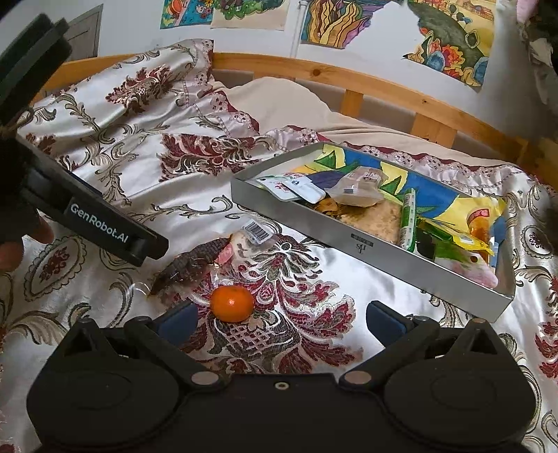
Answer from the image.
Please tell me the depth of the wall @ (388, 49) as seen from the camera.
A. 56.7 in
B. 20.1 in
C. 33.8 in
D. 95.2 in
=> B.
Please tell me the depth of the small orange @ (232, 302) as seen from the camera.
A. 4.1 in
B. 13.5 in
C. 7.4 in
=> C.
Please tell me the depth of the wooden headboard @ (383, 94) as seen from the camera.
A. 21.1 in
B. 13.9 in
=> A.
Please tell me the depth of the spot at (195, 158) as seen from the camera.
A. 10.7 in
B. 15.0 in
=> B.
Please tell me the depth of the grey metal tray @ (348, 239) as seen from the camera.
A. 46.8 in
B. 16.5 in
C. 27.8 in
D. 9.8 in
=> D.
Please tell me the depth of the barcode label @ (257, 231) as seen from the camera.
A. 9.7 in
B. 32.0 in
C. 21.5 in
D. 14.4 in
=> A.
